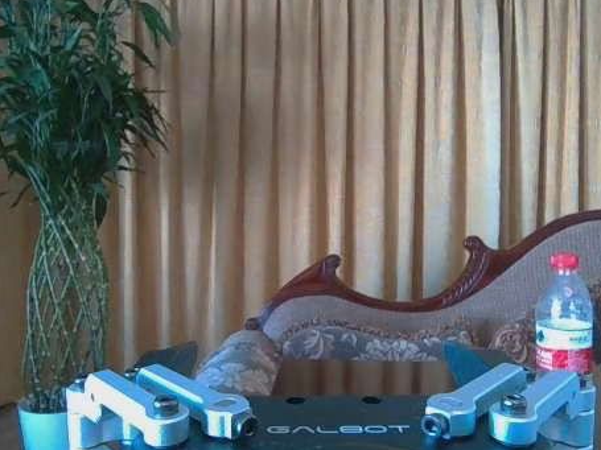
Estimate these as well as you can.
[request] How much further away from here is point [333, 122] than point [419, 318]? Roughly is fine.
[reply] Approximately 0.6 m.
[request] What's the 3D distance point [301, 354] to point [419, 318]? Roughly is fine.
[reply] Roughly 0.5 m in a straight line.
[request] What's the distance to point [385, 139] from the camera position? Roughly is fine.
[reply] Estimated at 2.6 m.
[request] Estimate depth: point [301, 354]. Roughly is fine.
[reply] Depth: 1.8 m.
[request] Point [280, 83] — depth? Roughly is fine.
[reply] I'd estimate 2.6 m.
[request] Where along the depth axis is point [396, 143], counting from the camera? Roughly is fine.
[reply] About 2.6 m from the camera.
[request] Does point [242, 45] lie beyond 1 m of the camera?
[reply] Yes.
